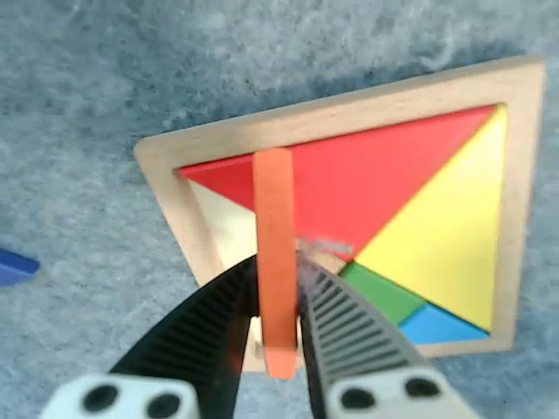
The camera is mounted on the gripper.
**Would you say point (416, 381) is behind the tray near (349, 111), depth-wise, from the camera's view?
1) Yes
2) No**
2

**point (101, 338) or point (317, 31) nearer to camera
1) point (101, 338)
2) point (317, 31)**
2

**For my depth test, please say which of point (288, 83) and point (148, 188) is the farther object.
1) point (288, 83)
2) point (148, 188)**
2

